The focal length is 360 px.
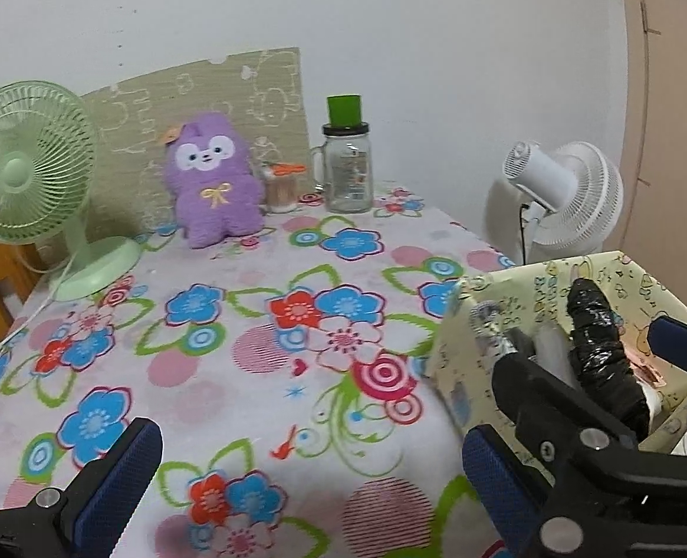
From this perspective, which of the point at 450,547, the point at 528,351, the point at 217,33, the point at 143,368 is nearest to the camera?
the point at 450,547

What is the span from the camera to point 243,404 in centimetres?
26.6

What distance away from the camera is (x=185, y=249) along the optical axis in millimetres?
508

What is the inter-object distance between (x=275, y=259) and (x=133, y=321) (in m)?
0.194

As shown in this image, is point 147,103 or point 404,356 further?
point 147,103

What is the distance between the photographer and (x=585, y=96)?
77.7 cm

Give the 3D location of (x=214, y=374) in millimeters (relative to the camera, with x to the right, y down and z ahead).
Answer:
(-112, 82, 295)

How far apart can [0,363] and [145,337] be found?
235 mm

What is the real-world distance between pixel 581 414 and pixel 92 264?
1.924 ft

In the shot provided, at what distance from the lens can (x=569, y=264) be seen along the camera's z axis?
0.243m

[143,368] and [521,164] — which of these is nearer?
[143,368]

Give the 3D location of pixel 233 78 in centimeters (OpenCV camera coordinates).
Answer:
(-17.5, -34.7, 53.0)

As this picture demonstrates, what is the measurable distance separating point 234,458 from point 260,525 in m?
0.056

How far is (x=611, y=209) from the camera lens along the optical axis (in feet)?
1.884

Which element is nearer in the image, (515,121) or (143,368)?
(143,368)

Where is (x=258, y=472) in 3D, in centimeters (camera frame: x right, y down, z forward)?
(-5.6, 13.0, 21.5)

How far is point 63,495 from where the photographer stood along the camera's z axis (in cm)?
5.4

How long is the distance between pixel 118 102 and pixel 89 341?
0.404 meters

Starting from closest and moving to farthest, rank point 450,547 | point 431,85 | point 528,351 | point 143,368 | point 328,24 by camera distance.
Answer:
point 450,547, point 528,351, point 143,368, point 328,24, point 431,85

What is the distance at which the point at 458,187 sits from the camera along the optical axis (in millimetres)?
795

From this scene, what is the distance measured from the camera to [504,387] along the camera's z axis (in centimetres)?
9.6

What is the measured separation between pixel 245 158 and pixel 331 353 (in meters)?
0.361

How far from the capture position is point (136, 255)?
0.497 meters
